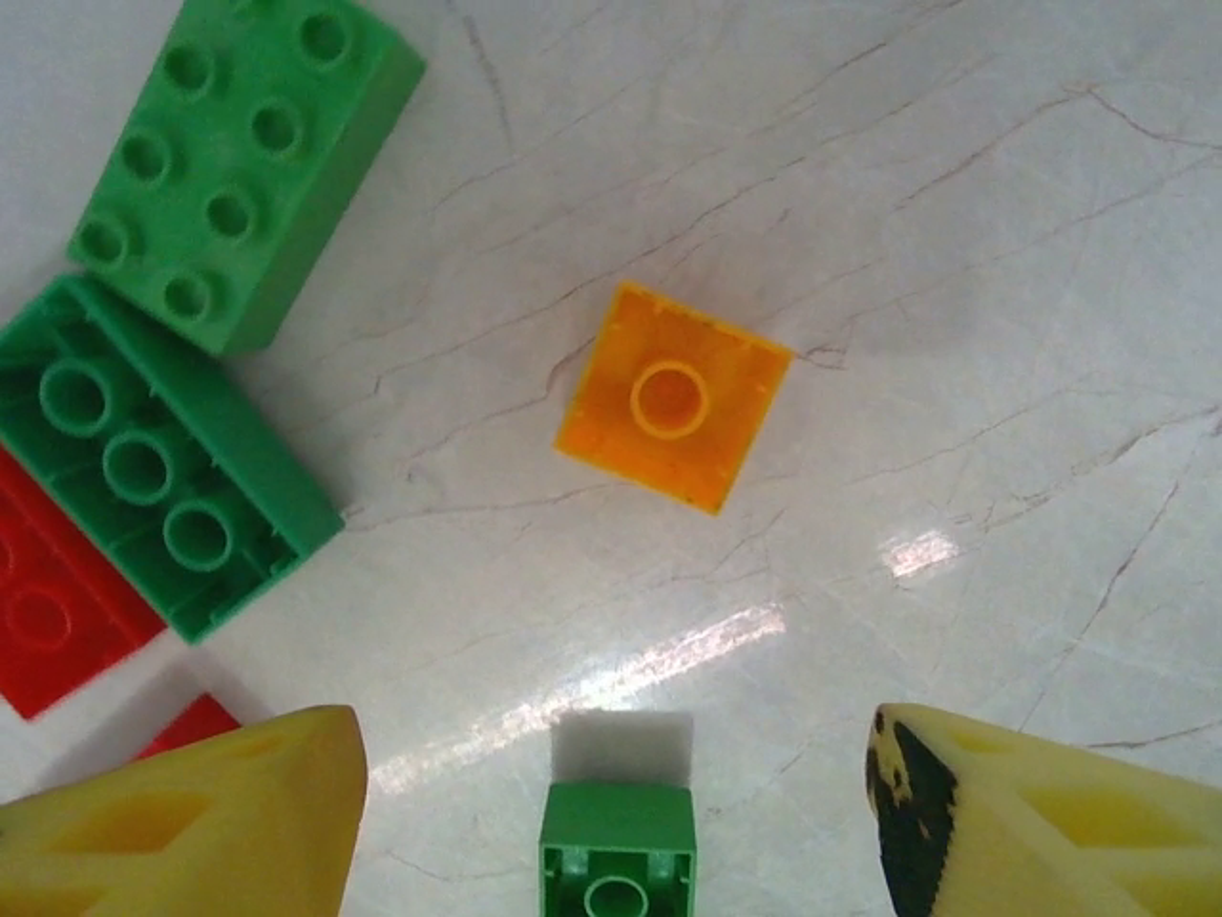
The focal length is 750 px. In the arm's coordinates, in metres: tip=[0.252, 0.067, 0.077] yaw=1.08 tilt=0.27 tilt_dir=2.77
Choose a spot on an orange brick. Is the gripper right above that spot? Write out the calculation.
Orange brick: pixel (673, 396)
Where the gripper would land: (622, 567)
Error right in the picture ≈ 0.010 m
Error up in the picture ≈ 0.038 m
Picture right, in the arm's axes = (cos(yaw), sin(yaw)) = (cos(1.08), sin(1.08)) = (0.471, 0.882)
Picture up, in the arm's axes = (-sin(yaw), cos(yaw)) = (-0.882, 0.471)
Move = error right * picture right + error up * picture up = 0.010 * (0.471, 0.882) + 0.038 * (-0.882, 0.471) = (-0.029, 0.027) m
Goal = tip + move = (0.252, 0.067) + (-0.029, 0.027) = (0.223, 0.094) m
Length of the move = sqrt((-0.029)^2 + 0.027^2) = 0.040 m
Lined up (within 0.02 m)? 0.040 >= 0.02, so no
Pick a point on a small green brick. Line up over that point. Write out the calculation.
Small green brick: pixel (615, 854)
Where the gripper would land: (622, 567)
Error right in the picture ≈ -0.002 m
Error up in the picture ≈ -0.058 m
Picture right, in the arm's axes = (cos(yaw), sin(yaw)) = (cos(1.08), sin(1.08)) = (0.471, 0.882)
Picture up, in the arm's axes = (-sin(yaw), cos(yaw)) = (-0.882, 0.471)
Move = error right * picture right + error up * picture up = -0.002 * (0.471, 0.882) + (-0.058) * (-0.882, 0.471) = (0.050, -0.029) m
Goal = tip + move = (0.252, 0.067) + (0.050, -0.029) = (0.302, 0.038) m
Length of the move = sqrt(0.050^2 + (-0.029)^2) = 0.058 m
Lined up before the move (within 0.02 m)? 0.058 >= 0.02, so no
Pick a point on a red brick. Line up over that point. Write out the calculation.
Red brick: pixel (60, 612)
Where the gripper would land: (622, 567)
Error right in the picture ≈ -0.109 m
Error up in the picture ≈ -0.002 m
Picture right, in the arm's axes = (cos(yaw), sin(yaw)) = (cos(1.08), sin(1.08)) = (0.471, 0.882)
Picture up, in the arm's axes = (-sin(yaw), cos(yaw)) = (-0.882, 0.471)
Move = error right * picture right + error up * picture up = -0.109 * (0.471, 0.882) + (-0.002) * (-0.882, 0.471) = (-0.050, -0.097) m
Goal = tip + move = (0.252, 0.067) + (-0.050, -0.097) = (0.202, -0.030) m
Length of the move = sqrt((-0.050)^2 + (-0.097)^2) = 0.109 m
Lined up before the move (within 0.02 m)? 0.109 >= 0.02, so no
